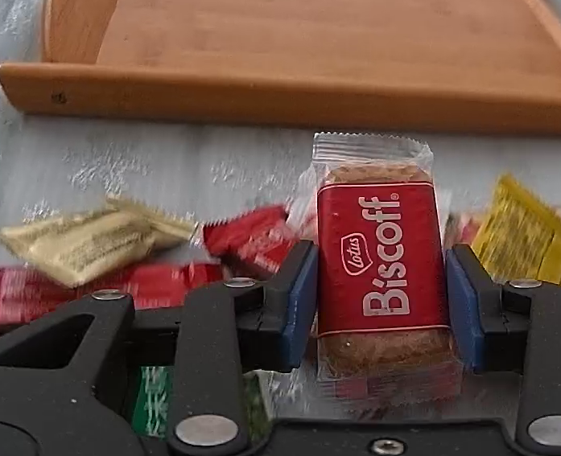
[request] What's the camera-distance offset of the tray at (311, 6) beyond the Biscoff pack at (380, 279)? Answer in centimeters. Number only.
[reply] 20.5
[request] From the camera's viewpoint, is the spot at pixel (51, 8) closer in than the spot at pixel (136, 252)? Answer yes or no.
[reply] No
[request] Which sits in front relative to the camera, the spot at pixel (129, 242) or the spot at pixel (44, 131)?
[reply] spot at pixel (129, 242)
